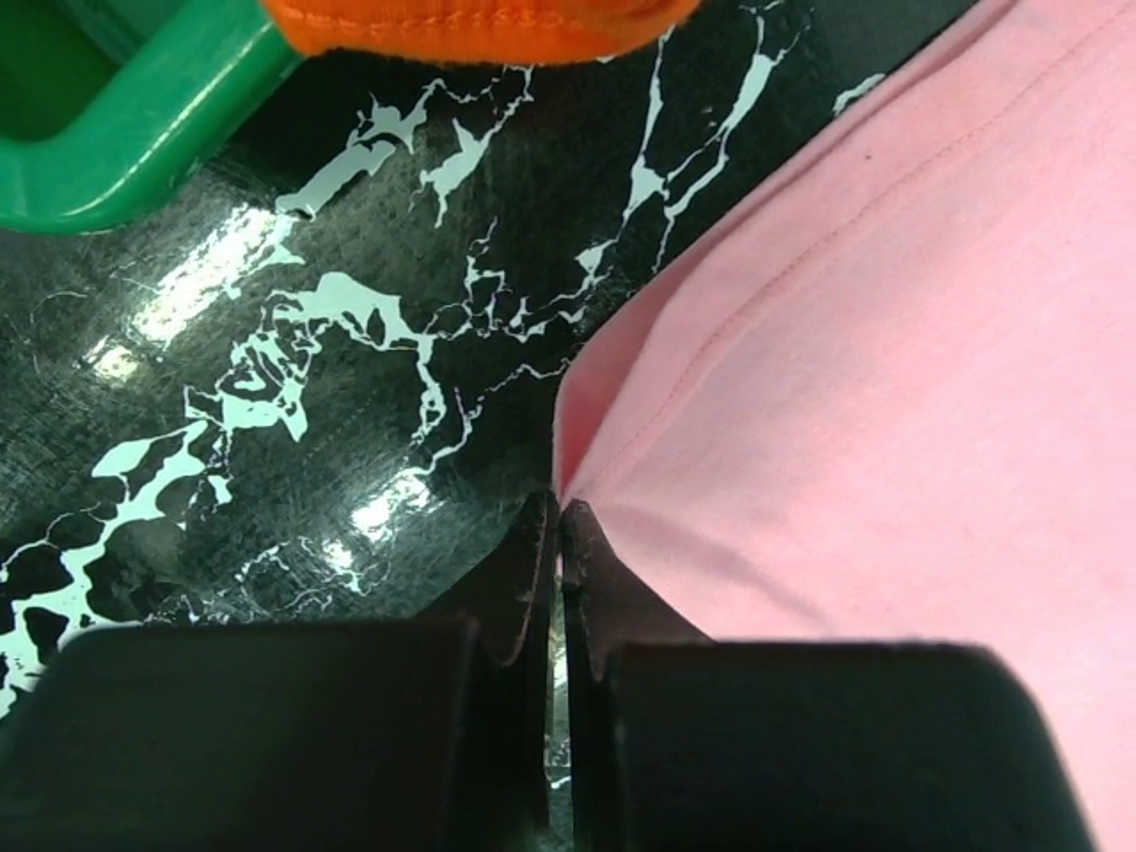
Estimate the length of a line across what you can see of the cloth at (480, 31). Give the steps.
True size ≈ 4.6 cm
Opposite edges: (284, 31), (661, 31)
Size in pixels = 661 - 284 = 377 px
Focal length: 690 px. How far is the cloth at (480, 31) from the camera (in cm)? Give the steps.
Depth = focal length · true size / size in pixels = 690 · 4.6 / 377 = 8.4 cm
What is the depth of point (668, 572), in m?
0.190
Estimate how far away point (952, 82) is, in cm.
15.4
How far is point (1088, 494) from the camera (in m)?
0.197
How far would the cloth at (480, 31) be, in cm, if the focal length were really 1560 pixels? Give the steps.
Depth = focal length · true size / size in pixels = 1560 · 4.6 / 377 = 19.0 cm
